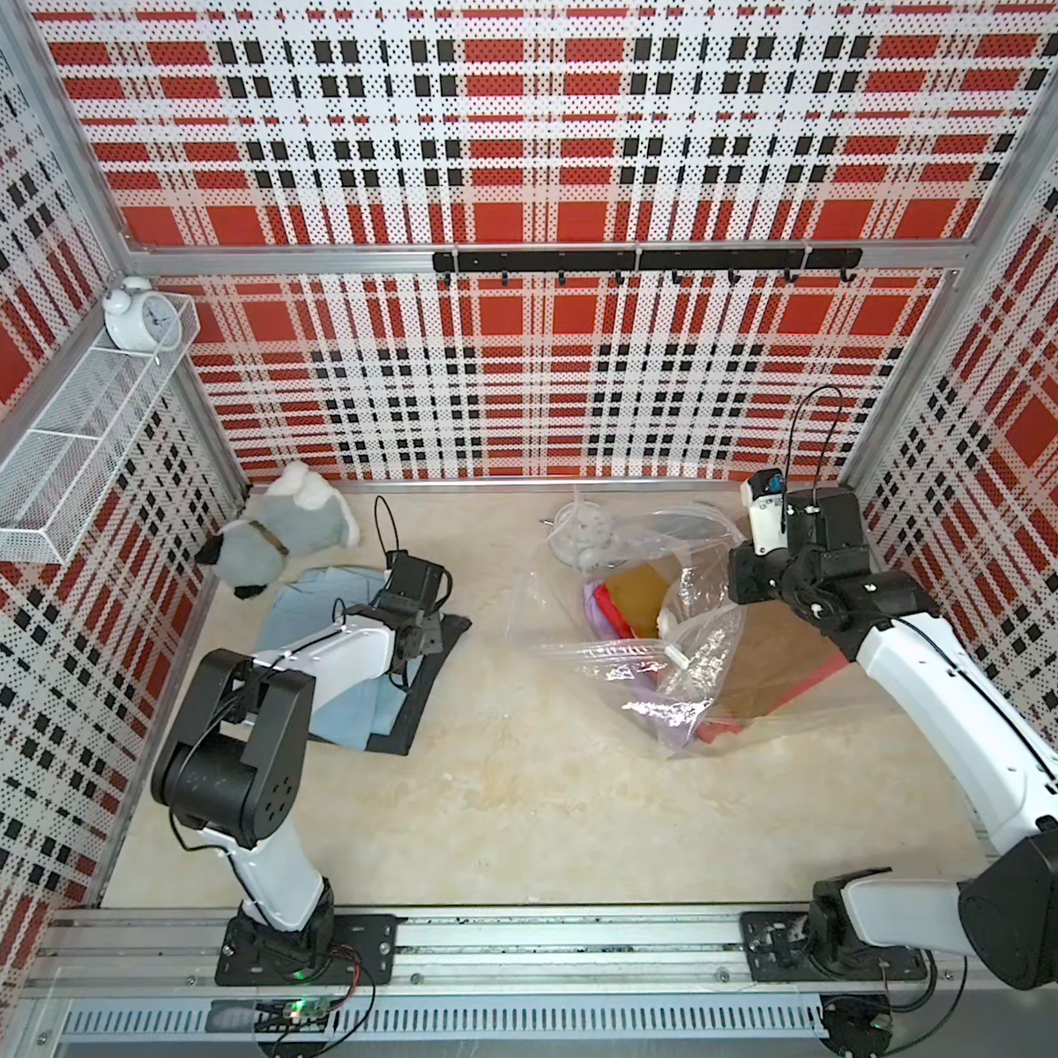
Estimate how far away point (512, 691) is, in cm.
96.2
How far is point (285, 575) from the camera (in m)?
1.10
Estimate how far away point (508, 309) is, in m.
1.01
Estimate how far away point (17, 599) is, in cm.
73.3
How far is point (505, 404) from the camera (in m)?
1.17
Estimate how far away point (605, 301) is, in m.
1.00
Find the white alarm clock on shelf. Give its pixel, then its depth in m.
(138, 318), 0.811 m
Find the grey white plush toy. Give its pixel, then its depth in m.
(302, 510), 1.078 m
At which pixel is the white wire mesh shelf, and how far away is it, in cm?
(40, 507), 69.8 cm
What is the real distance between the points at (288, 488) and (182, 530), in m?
0.19
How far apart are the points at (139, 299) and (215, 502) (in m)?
0.47
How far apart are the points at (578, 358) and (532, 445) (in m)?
0.21
